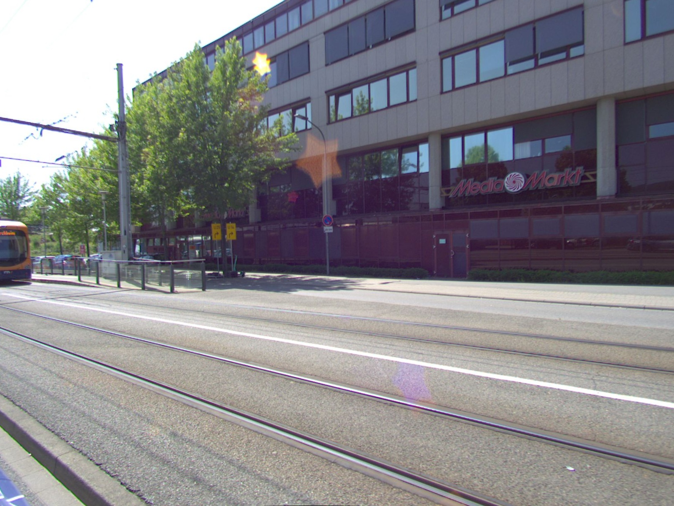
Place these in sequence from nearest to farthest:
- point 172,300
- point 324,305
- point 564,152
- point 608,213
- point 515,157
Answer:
1. point 324,305
2. point 172,300
3. point 608,213
4. point 564,152
5. point 515,157

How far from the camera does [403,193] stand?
24.3 meters

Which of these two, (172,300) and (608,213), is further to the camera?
(608,213)

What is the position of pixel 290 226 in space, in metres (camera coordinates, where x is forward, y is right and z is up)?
(26.67, -2.96, 1.62)

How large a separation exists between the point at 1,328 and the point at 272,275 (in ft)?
58.9

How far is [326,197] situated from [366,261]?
5779mm

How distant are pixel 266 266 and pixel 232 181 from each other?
618cm

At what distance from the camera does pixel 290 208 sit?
30.2 meters

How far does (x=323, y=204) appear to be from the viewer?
27.0 m

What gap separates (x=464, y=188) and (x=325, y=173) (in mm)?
9173

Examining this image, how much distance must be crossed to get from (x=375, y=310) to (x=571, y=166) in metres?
15.1

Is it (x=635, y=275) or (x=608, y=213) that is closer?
(x=635, y=275)

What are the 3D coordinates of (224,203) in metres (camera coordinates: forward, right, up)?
(23.07, -6.27, 2.69)

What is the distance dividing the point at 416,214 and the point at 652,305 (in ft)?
41.7

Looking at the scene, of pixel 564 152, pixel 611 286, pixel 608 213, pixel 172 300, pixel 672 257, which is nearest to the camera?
pixel 172 300

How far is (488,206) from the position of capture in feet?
70.1

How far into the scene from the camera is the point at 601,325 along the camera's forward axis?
643cm

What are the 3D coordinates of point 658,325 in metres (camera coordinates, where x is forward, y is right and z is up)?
(7.04, 5.14, -1.12)

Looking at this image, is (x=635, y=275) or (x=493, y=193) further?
(x=493, y=193)

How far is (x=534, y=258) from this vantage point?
59.8ft

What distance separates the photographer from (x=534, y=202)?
65.8 feet

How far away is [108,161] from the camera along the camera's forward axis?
24846 mm

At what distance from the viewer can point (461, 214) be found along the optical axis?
19978 mm
